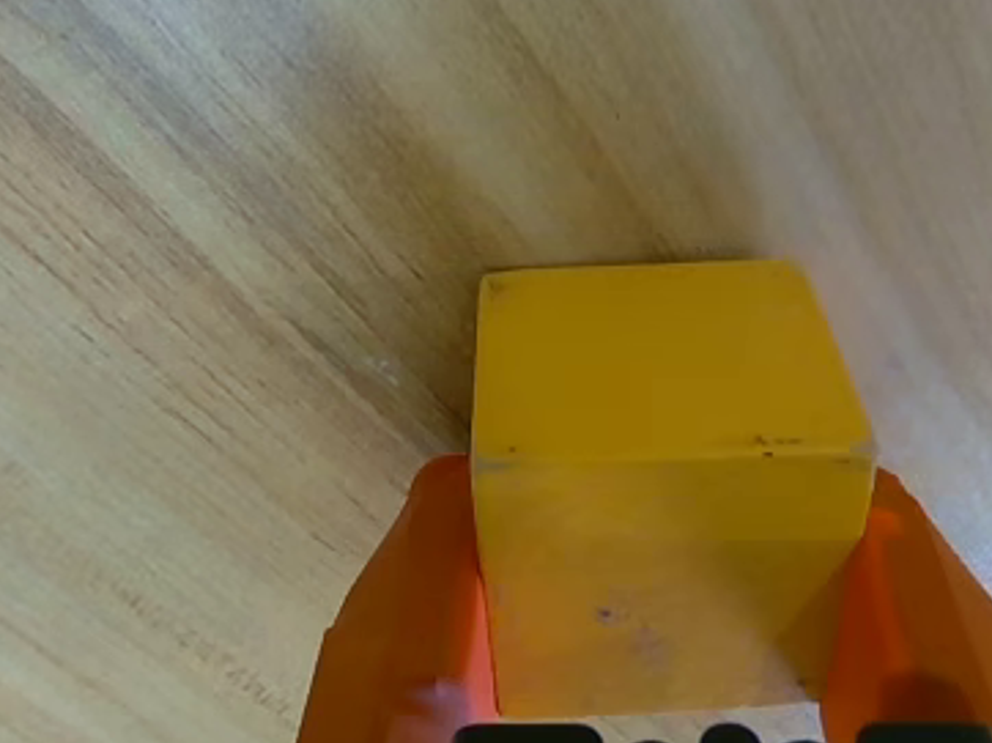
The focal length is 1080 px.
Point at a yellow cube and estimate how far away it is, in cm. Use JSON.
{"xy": [675, 478], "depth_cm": 11.0}
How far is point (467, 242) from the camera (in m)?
0.13
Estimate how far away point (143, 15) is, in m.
0.11
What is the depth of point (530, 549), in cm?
11.6
